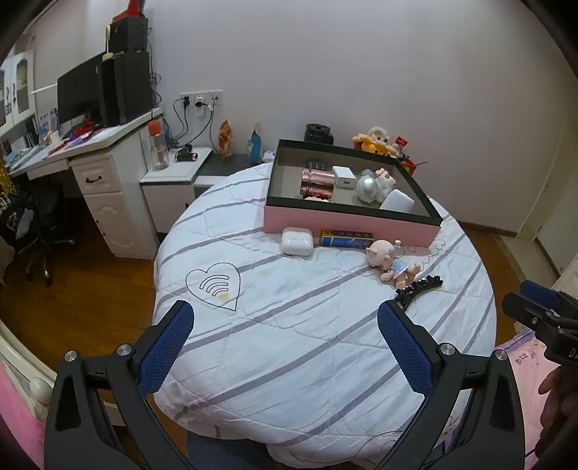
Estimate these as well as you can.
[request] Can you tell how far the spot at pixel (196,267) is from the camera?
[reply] 25.7 cm
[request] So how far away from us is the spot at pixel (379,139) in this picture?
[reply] 96.7 cm
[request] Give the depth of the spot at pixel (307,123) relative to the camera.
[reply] 112.7 cm
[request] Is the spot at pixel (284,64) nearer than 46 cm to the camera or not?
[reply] no
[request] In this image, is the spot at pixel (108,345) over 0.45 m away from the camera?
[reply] yes
